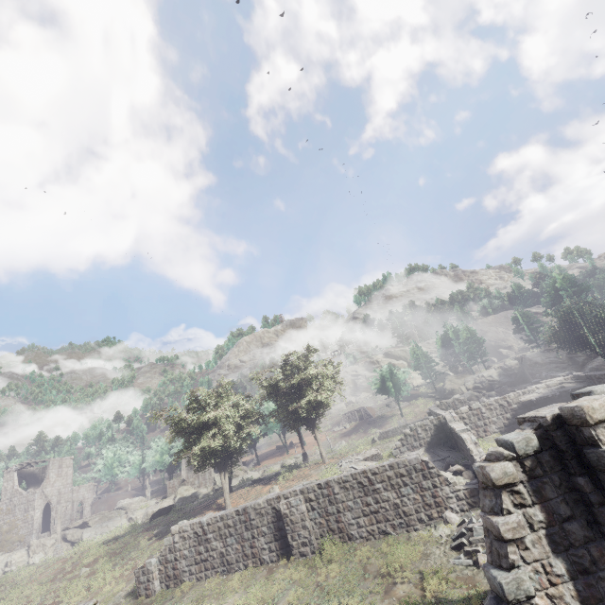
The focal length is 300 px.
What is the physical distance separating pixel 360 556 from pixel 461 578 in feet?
15.0

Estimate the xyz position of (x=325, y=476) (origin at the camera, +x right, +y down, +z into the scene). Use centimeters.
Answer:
(189, 1421, 2464)

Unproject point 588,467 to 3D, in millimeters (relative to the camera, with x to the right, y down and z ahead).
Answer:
(6647, 3834, 7031)

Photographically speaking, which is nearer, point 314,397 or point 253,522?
point 253,522

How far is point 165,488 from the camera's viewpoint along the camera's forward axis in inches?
2680

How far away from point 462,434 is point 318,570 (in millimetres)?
10820

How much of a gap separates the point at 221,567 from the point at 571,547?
16.9 m

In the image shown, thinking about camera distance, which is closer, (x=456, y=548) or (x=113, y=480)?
(x=456, y=548)

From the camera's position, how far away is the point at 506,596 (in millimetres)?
6426

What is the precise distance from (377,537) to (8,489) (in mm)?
58141

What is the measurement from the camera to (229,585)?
15.3 m

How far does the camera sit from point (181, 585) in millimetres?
16516

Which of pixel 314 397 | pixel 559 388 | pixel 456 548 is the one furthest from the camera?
pixel 314 397

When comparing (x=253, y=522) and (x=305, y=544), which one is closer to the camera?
(x=305, y=544)

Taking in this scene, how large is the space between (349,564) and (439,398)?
47.7 m

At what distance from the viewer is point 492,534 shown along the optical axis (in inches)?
284

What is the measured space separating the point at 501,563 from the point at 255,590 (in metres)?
11.8

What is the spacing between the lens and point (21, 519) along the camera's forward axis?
42.8 metres

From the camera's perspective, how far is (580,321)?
24.4 metres

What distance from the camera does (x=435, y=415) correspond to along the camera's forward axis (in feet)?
96.8

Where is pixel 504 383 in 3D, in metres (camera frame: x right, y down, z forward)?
(30.75, 12.32, 46.09)

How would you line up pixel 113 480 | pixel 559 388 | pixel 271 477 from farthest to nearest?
pixel 113 480
pixel 271 477
pixel 559 388

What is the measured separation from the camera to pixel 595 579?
6.52 meters
